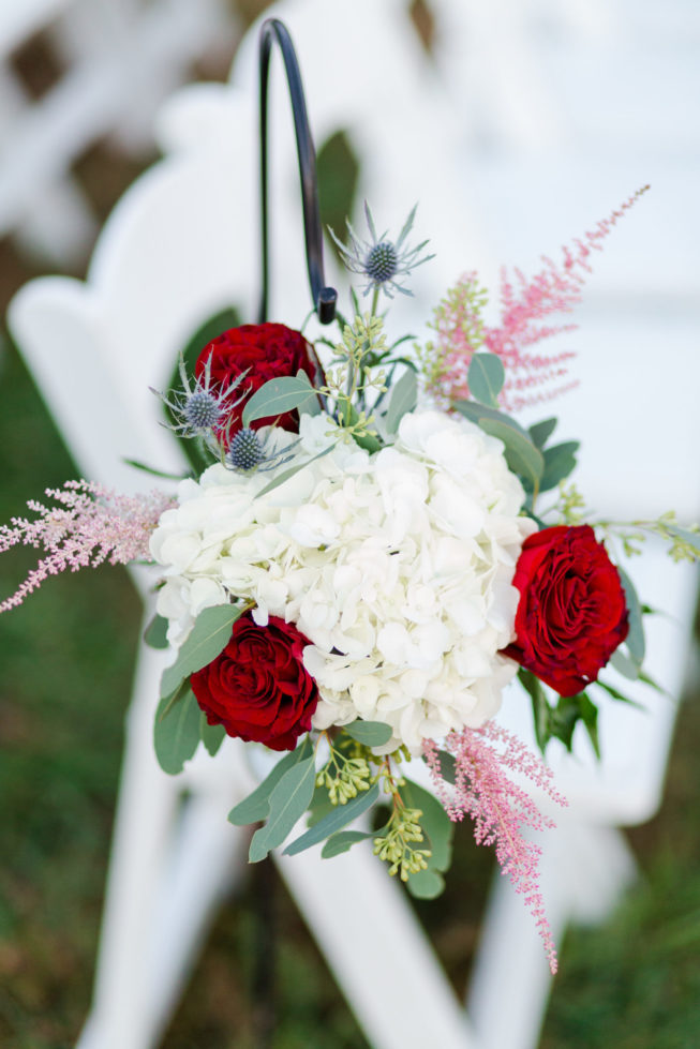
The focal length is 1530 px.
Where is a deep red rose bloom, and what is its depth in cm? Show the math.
Location: (567, 609)
Edge pixels: (567, 527), (567, 694)
Size in pixels = 694 - 527 = 167 px
Real size: about 7.7 cm
Depth = focal length * real size / size in pixels = 1530 * 7.7 / 167 = 70.5 cm
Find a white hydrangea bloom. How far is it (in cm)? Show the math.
Location: (367, 569)
Edge pixels: (167, 511), (515, 614)
Size in pixels = sqrt((515 - 167)^2 + (614 - 511)^2) = 363 px
Real size: about 16.5 cm
Depth = focal length * real size / size in pixels = 1530 * 16.5 / 363 = 69.5 cm
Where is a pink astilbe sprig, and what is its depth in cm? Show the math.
Location: (499, 805)
Edge pixels: (466, 730), (554, 972)
Size in pixels = sqrt((554 - 466)^2 + (972 - 730)^2) = 258 px
Real size: about 11.9 cm
Depth = focal length * real size / size in pixels = 1530 * 11.9 / 258 = 70.6 cm
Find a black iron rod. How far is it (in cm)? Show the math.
Location: (306, 173)
Edge pixels: (273, 18), (321, 323)
Size in pixels = sqrt((321 - 273)^2 + (323 - 18)^2) = 309 px
Real size: about 15.4 cm
Depth = focal length * real size / size in pixels = 1530 * 15.4 / 309 = 76.3 cm
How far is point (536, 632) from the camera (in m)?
0.695
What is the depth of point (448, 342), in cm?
79.5
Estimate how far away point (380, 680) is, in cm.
70.3
